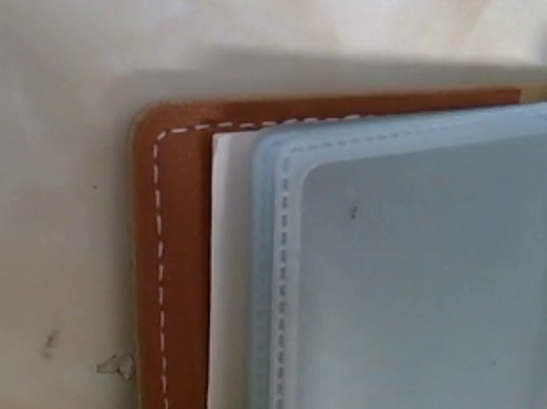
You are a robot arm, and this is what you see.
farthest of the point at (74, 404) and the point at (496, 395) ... the point at (496, 395)
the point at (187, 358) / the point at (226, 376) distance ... 6 mm
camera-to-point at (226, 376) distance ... 90 mm
